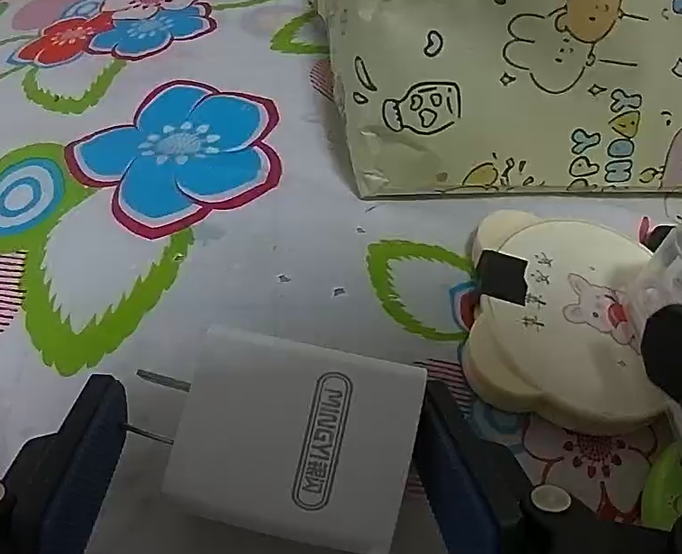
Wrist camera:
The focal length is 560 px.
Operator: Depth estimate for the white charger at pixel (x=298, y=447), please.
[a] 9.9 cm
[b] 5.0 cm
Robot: a
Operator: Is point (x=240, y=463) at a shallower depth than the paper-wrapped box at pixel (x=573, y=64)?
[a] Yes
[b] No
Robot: a
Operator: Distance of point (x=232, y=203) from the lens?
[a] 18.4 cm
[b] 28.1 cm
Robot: a
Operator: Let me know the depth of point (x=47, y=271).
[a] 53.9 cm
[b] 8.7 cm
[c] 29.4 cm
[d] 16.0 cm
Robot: d
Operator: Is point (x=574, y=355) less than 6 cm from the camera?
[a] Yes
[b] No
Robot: b
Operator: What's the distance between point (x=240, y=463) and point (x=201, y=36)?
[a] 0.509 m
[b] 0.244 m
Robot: b
